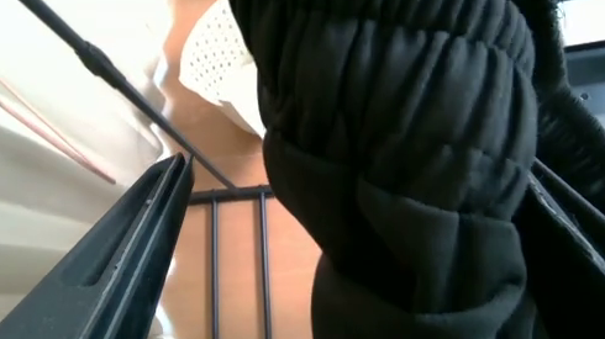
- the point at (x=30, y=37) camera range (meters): 0.90
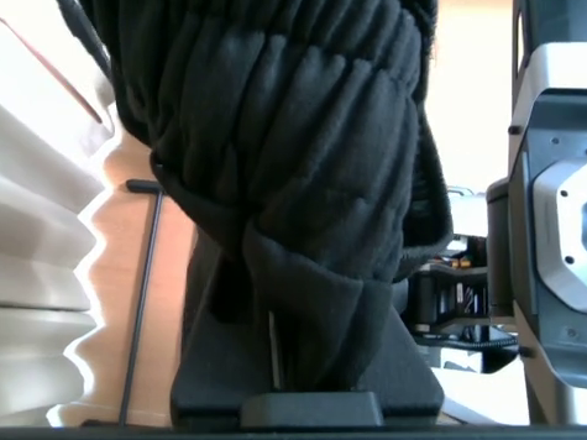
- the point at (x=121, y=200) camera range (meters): 1.37
